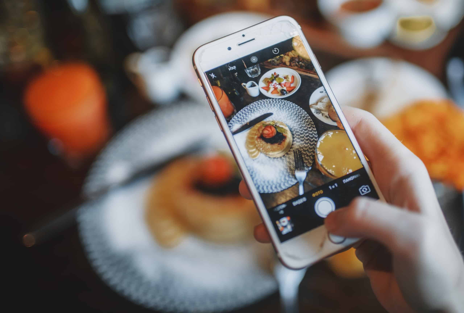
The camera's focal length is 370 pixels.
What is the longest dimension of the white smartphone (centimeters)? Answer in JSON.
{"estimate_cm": 13.6}
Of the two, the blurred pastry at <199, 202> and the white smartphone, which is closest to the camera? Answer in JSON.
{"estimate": "white smartphone"}
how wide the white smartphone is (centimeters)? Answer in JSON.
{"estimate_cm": 6.6}
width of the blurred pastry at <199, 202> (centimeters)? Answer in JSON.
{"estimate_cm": 10.5}
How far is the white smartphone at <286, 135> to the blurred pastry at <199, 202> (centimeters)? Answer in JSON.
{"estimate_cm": 17.4}
